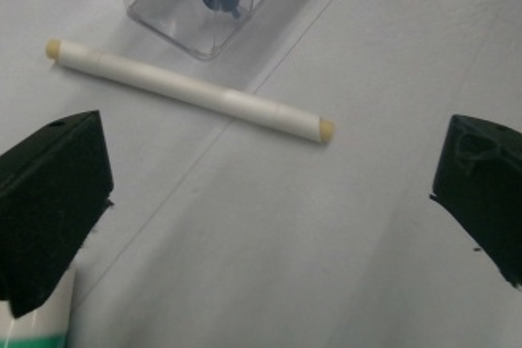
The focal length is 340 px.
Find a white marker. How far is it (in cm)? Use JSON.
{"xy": [255, 109], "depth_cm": 16.7}
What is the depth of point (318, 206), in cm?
16.2
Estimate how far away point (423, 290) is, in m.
0.153
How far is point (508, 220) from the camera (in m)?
0.069
